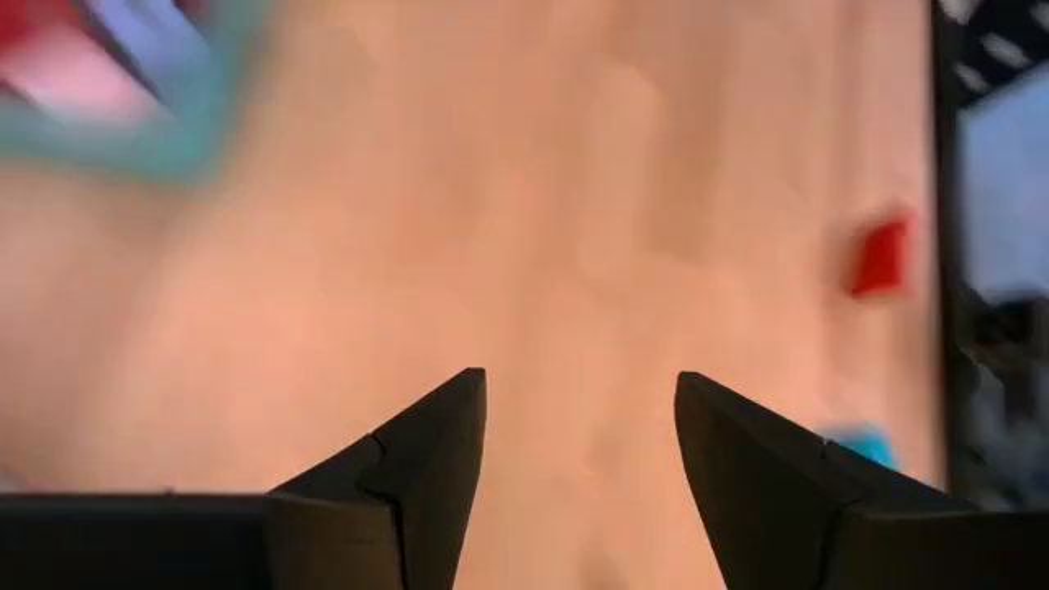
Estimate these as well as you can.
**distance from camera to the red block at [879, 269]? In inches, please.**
13.9

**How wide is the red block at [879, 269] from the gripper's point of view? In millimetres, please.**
31

